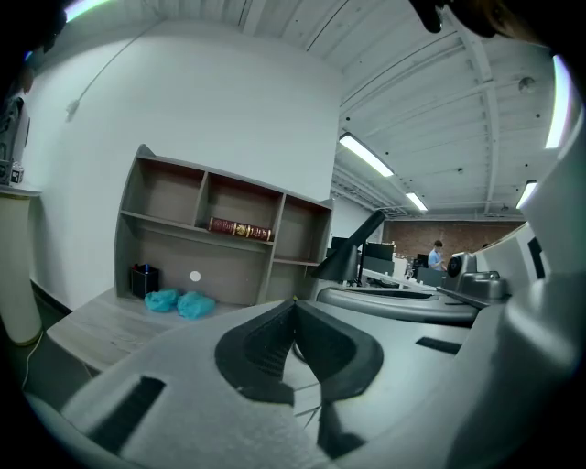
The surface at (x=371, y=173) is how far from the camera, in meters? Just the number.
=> 2.657
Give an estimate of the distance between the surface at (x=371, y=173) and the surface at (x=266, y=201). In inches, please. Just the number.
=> 116.2
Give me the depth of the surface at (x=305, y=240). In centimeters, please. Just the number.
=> 74.5
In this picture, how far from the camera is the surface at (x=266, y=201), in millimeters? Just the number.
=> 649
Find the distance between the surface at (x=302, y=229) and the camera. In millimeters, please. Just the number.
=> 734
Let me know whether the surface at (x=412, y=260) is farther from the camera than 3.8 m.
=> No.
